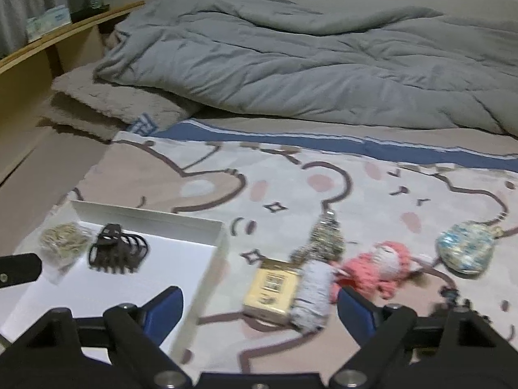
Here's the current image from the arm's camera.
To move the view from the pale blue pouch over to the pink knitted doll, should the frame pan right or left?
[A] right
[B] left
[B]

A guess about which side of the pale blue pouch the pink knitted doll is on turned out correct. Which side was guessed, left or right?
[A] right
[B] left
[B]

